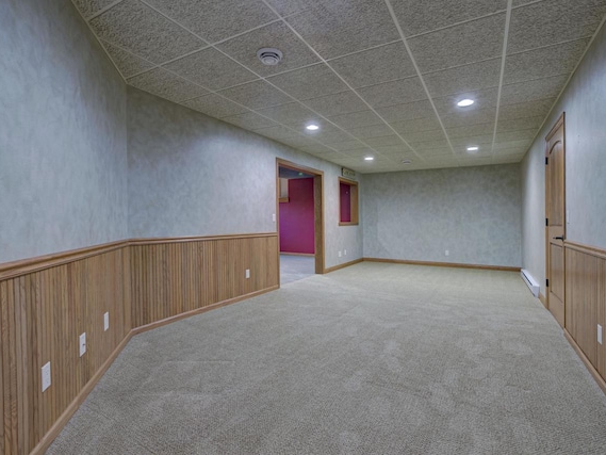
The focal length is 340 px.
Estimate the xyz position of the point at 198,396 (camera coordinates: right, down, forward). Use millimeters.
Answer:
(-642, 1038, 2042)

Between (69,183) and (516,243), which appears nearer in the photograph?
(69,183)

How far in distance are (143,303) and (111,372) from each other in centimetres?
97

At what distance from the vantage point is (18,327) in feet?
4.69

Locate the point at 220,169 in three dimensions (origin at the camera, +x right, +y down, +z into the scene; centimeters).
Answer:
(-105, -73, 425)

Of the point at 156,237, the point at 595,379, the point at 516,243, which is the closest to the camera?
the point at 595,379

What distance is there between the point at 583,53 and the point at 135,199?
3.90m

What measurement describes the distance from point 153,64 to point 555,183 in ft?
14.0

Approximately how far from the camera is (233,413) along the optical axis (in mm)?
1866

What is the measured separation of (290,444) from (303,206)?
9.23 meters

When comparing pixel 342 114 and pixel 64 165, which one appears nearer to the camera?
pixel 64 165

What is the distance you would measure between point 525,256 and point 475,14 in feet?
19.2

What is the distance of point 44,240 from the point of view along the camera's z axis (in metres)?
1.65

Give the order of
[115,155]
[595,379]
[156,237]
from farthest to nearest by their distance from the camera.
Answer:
1. [156,237]
2. [115,155]
3. [595,379]

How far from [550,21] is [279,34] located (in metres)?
1.71

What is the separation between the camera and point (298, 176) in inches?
408

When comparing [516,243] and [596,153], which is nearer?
[596,153]

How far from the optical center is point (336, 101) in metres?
3.55

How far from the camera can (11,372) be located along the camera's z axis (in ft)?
4.51

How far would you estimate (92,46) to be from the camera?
2.23 meters

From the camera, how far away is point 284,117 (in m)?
4.09

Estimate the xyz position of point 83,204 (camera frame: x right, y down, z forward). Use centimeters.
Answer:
(-142, -15, 213)

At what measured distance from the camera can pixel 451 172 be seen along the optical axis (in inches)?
313
